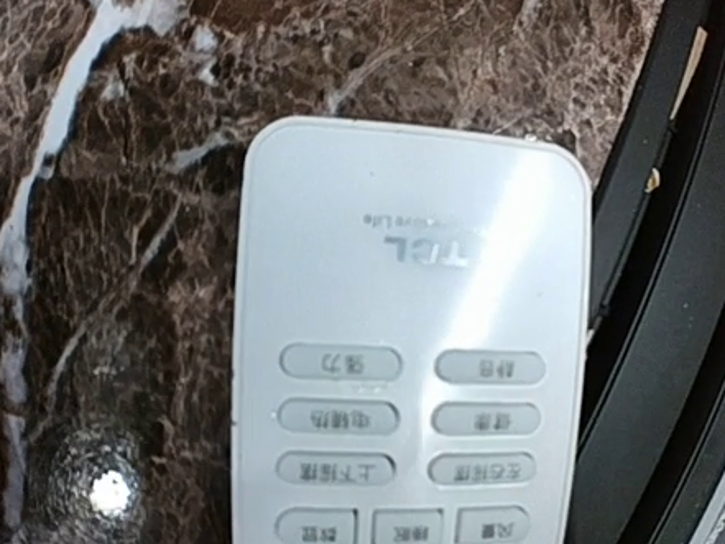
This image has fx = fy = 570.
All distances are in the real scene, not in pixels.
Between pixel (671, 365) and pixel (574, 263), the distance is 4 cm.
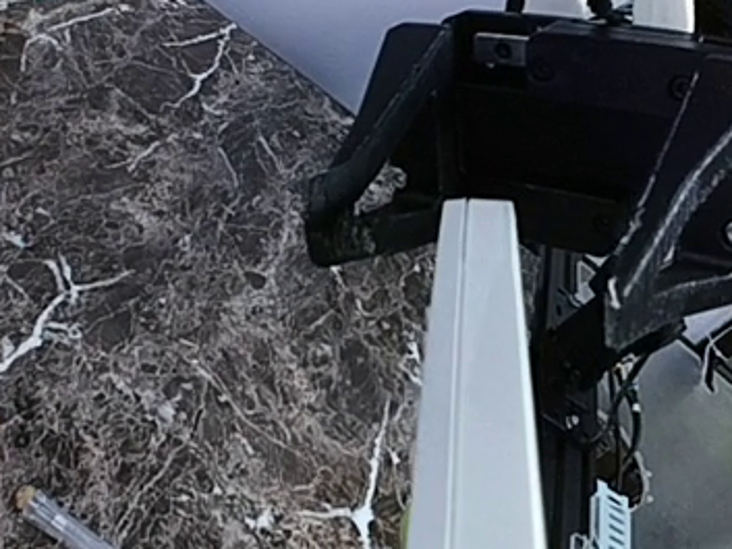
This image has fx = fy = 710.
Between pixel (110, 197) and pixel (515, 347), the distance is 41 cm.
